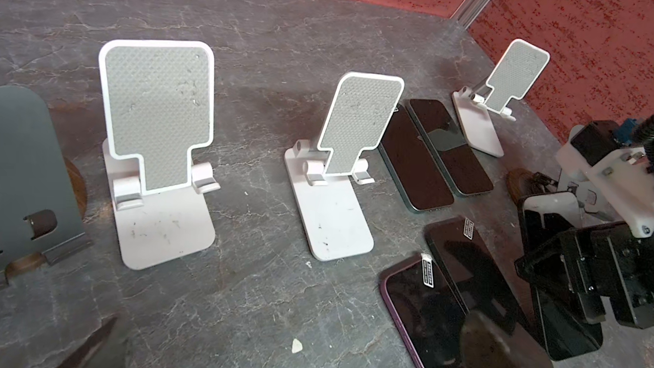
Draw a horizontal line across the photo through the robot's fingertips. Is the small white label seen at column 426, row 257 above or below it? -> above
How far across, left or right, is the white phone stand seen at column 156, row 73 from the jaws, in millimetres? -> 82 mm left
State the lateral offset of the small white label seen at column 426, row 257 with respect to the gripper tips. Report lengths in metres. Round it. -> 0.13 m right
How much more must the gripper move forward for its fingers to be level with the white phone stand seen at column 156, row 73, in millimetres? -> about 138 mm
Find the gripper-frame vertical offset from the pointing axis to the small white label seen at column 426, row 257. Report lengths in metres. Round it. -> 0.15 m down
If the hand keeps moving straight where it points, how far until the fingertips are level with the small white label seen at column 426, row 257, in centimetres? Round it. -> about 18 cm
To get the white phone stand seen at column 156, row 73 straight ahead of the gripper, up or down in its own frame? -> up
